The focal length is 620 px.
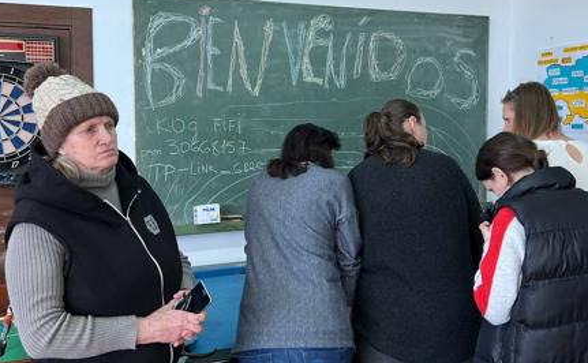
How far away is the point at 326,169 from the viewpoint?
72.6 inches

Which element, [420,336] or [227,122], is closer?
[420,336]

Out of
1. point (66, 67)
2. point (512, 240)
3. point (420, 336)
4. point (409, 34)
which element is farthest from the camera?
point (409, 34)

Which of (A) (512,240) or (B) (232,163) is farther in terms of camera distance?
(B) (232,163)

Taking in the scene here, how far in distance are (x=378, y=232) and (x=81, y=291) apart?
33.8 inches

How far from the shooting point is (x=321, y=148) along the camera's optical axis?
187cm

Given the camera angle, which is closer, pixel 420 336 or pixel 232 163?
pixel 420 336

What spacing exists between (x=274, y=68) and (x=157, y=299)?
2.00 meters

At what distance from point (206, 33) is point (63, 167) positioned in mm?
1826

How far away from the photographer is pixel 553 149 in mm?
2091

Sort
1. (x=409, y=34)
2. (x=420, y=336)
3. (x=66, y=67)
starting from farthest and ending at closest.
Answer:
(x=409, y=34), (x=66, y=67), (x=420, y=336)

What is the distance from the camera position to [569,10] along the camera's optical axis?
3.28 m

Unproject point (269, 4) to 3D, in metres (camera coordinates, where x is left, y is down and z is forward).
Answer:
(0.12, -0.92, 3.24)

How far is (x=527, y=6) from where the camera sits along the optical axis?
362 cm

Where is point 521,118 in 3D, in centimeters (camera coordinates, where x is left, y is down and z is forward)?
(-82, -23, 217)

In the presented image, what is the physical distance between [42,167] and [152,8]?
6.01ft

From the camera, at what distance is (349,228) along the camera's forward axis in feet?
5.99

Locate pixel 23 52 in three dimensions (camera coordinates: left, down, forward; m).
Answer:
(1.18, -0.57, 2.82)

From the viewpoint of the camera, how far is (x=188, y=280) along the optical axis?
1.73 metres

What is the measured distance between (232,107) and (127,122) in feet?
1.71

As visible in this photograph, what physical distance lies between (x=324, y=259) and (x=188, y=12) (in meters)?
1.75

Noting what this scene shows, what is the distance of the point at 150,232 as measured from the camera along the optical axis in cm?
151

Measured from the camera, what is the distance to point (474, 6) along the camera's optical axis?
369 cm
